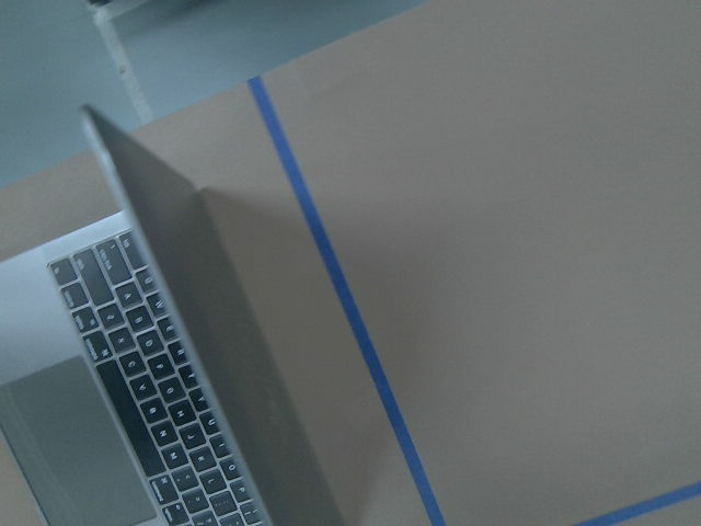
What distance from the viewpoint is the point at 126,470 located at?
1.242 feet

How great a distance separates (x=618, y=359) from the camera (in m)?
0.370

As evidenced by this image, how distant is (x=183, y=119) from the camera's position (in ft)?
1.208

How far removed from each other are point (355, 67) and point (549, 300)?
0.217 m

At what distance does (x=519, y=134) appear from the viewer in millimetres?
355

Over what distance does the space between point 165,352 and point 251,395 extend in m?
0.146

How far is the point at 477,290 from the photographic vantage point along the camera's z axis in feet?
1.216

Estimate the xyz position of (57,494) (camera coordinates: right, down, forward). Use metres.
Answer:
(-0.222, 0.174, 0.383)

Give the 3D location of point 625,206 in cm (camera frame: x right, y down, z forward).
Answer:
(19.3, -4.1, 35.7)

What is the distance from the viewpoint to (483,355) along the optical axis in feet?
1.234

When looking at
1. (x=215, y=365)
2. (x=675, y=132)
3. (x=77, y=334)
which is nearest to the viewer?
(x=215, y=365)

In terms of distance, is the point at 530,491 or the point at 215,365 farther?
the point at 530,491

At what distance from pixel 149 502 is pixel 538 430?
296 millimetres

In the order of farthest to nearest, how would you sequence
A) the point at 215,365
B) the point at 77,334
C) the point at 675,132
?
1. the point at 77,334
2. the point at 675,132
3. the point at 215,365

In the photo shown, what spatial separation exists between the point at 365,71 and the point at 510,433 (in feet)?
0.935

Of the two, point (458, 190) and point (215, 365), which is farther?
point (458, 190)

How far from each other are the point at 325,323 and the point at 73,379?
0.190 metres

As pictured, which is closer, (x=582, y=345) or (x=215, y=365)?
(x=215, y=365)

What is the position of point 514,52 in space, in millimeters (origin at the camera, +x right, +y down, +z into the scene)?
(112, -146, 348)

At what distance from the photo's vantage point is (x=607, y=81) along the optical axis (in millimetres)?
347

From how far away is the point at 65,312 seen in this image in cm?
37.0

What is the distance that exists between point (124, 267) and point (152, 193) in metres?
0.174

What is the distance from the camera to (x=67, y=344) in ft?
1.219
